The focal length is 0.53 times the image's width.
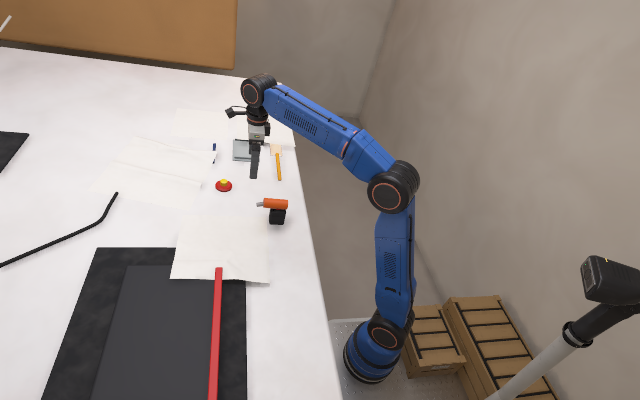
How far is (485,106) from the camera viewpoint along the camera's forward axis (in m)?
1.857

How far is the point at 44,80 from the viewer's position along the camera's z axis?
5.497ft

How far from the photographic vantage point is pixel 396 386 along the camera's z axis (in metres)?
1.431

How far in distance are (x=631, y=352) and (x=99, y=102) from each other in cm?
234.3

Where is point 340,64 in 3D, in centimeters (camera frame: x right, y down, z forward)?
(19.1, -126.2, 323.2)

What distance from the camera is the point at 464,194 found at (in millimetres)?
1993

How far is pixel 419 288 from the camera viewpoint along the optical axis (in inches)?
85.61

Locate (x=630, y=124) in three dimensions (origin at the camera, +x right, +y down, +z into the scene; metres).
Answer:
(1.059, -0.258, 1.184)

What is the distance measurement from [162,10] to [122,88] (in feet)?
1.621

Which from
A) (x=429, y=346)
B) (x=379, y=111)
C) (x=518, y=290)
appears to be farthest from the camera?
(x=379, y=111)

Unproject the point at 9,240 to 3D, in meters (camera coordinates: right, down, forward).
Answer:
(-0.927, 0.121, 1.035)

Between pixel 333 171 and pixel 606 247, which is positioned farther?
pixel 333 171

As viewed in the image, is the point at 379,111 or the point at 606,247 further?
the point at 379,111

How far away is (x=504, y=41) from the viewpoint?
5.728ft

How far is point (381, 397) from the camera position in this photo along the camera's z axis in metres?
1.387

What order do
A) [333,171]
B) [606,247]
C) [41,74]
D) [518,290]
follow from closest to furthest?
[606,247] → [518,290] → [41,74] → [333,171]

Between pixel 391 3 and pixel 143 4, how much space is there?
78.42 inches

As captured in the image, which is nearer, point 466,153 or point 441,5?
point 466,153

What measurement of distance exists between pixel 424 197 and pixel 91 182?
1920mm

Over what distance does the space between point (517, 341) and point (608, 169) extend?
0.781 meters

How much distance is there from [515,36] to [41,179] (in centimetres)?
211.1

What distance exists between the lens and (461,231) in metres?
2.005

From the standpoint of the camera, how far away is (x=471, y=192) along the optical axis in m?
1.936
